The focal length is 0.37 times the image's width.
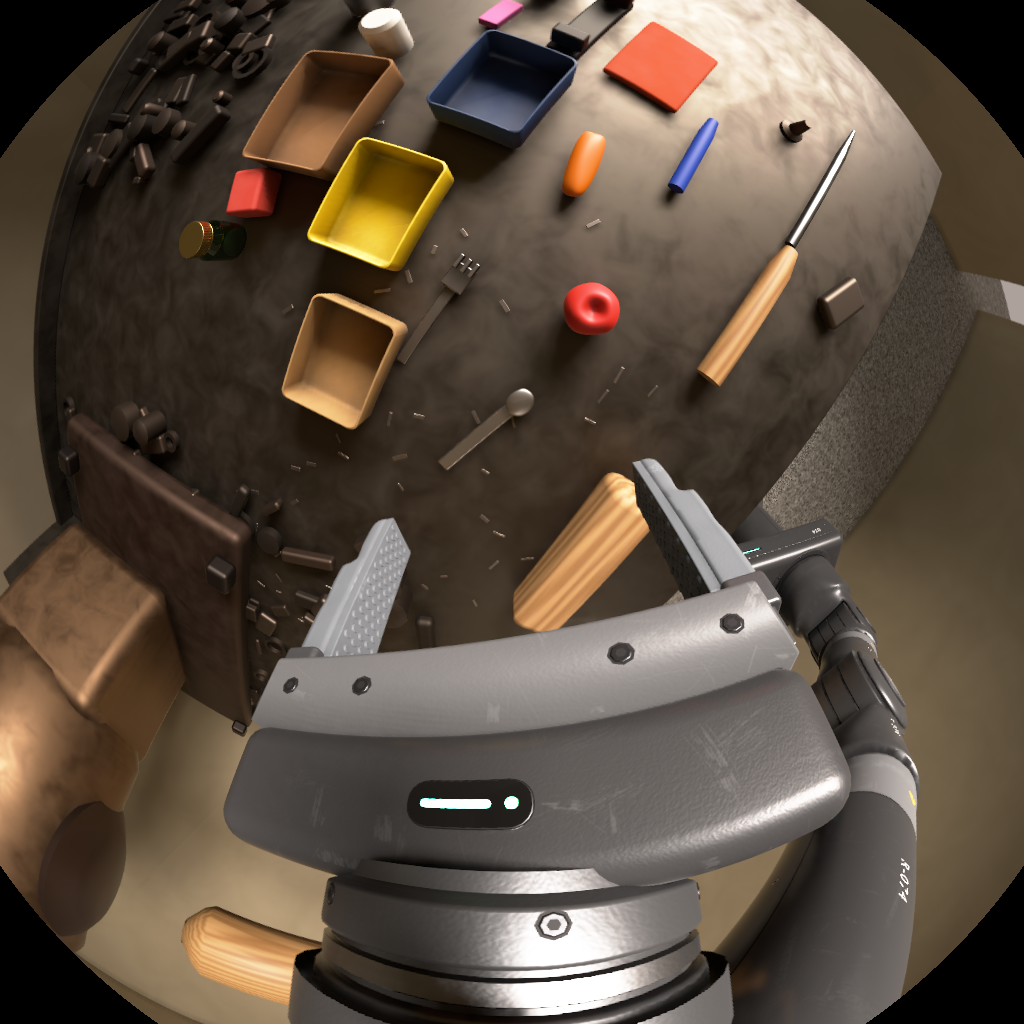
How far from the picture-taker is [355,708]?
0.061 meters

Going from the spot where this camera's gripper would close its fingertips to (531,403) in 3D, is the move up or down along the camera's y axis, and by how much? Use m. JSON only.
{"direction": "up", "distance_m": 0.125}

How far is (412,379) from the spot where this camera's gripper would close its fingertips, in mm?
328

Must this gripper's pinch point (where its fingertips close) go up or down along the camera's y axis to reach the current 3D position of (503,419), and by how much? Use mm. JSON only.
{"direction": "up", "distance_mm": 109}

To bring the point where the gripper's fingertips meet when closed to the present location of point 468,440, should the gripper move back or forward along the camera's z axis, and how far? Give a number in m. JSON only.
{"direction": "forward", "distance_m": 0.297}

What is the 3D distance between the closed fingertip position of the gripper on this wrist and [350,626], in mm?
79

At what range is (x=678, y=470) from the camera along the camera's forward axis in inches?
18.71

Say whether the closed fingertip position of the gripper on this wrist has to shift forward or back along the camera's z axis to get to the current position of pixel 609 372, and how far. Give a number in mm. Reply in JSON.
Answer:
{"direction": "forward", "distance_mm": 256}

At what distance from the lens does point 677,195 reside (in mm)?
290

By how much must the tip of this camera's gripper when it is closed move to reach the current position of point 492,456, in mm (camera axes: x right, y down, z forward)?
(-25, -69, 315)

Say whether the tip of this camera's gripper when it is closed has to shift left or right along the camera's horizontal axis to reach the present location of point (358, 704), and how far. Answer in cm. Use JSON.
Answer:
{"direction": "left", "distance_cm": 3.0}

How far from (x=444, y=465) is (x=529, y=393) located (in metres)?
0.142

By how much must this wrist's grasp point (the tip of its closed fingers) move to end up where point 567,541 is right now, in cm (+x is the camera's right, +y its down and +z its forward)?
(7.1, 3.9, 32.5)

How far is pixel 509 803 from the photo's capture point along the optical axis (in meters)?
0.040

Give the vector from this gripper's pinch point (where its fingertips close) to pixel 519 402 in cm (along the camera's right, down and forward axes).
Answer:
(0.8, -12.5, 26.4)

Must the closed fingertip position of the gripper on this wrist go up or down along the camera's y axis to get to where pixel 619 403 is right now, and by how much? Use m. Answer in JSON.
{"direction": "up", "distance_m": 0.131}

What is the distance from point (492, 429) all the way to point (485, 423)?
0.011 m

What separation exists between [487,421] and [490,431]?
1.3 centimetres

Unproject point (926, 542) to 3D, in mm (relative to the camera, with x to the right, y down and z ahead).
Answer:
(2100, 155, 1051)

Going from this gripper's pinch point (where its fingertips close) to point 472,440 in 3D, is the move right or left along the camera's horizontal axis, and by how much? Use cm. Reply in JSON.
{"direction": "left", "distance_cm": 4.9}
